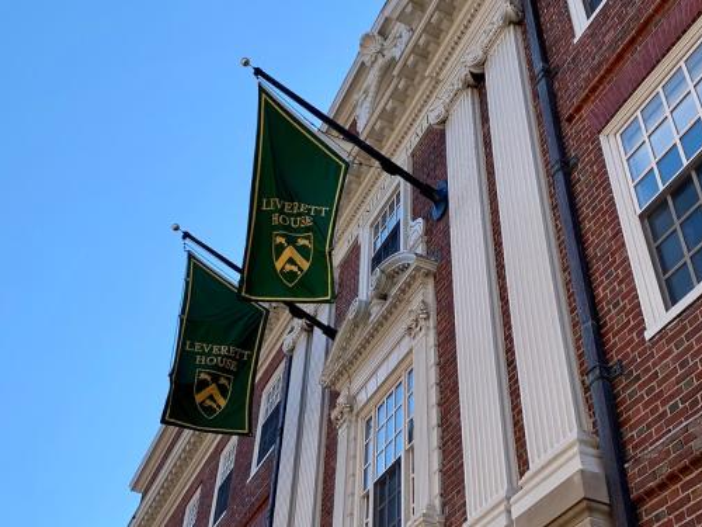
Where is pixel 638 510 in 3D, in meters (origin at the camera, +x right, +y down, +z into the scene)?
(2.12, 1.82, 6.69)

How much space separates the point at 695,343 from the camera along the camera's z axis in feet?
21.9

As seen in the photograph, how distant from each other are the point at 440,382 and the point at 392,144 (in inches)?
246

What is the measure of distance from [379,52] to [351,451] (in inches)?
322

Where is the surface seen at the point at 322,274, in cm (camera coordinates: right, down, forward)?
(-38, 15, 1209)

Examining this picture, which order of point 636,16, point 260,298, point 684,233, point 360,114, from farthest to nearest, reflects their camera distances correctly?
1. point 360,114
2. point 260,298
3. point 636,16
4. point 684,233

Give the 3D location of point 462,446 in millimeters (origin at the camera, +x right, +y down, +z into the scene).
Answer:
(1176, 1923, 9594)

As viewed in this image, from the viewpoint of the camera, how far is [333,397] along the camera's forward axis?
579 inches

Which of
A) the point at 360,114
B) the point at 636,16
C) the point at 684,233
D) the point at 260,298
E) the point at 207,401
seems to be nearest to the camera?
the point at 684,233

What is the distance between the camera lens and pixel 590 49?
980 centimetres

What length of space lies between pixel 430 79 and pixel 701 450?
9.75 metres

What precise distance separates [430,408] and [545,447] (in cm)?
291

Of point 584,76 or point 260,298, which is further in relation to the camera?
point 260,298

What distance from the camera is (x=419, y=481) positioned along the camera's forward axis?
1040cm

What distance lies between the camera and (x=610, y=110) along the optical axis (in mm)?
8919

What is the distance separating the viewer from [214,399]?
1470cm

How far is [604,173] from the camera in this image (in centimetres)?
879

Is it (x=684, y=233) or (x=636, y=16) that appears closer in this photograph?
(x=684, y=233)

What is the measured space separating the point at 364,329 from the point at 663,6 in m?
6.50

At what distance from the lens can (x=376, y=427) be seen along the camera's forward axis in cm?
1256

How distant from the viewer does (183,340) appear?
14.9 m

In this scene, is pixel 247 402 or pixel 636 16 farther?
pixel 247 402

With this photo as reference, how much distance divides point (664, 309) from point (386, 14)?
11.5 meters
